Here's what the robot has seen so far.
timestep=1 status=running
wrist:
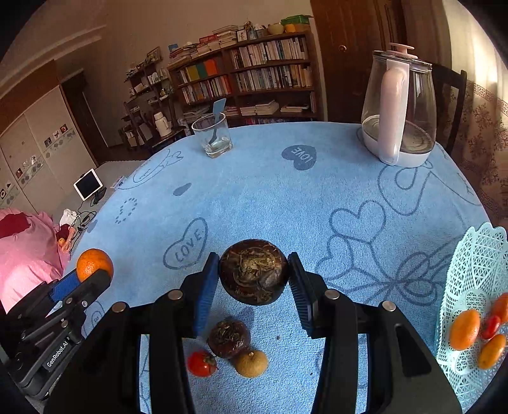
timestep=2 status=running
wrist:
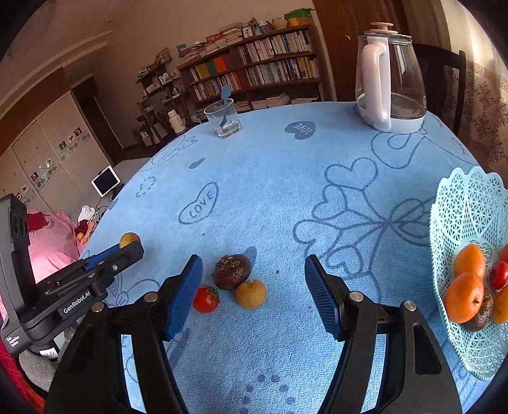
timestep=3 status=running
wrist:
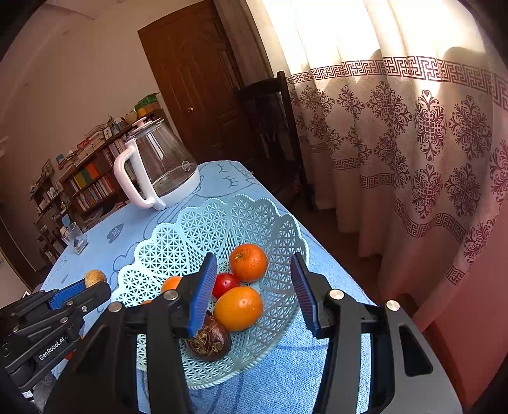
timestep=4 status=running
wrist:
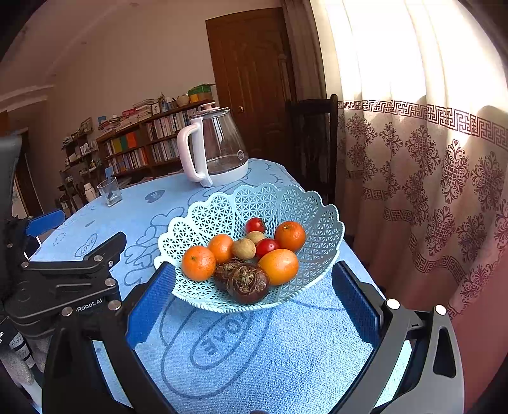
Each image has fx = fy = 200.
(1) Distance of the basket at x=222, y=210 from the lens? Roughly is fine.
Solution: ~30 centimetres
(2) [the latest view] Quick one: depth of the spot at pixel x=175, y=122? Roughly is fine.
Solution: ~178 centimetres
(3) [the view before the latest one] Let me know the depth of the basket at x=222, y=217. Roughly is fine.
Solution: ~25 centimetres
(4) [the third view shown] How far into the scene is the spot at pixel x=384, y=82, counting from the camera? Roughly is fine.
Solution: ~39 centimetres
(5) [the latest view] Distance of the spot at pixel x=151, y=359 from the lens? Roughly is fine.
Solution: ~13 centimetres
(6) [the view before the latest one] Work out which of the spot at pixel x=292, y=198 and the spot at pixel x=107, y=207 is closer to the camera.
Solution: the spot at pixel x=292, y=198
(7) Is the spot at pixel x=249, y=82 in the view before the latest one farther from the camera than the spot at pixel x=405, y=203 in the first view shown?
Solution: yes
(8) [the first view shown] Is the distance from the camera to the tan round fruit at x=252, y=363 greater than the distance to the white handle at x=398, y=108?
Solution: no
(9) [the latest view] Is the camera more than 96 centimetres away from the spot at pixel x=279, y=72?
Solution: yes
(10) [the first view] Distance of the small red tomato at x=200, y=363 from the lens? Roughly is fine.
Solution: ~12 centimetres
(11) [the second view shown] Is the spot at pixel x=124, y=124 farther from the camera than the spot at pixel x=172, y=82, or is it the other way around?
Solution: the spot at pixel x=124, y=124
